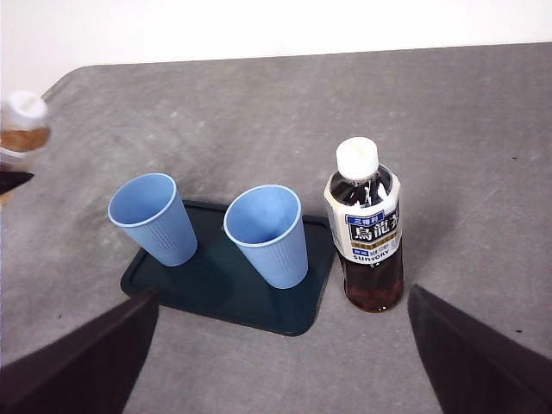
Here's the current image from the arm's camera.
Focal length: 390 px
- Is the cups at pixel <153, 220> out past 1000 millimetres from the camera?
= No
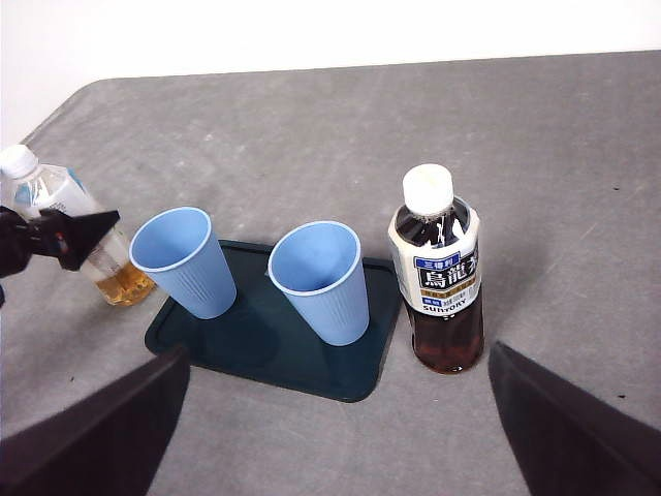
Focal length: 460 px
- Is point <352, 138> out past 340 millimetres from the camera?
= Yes
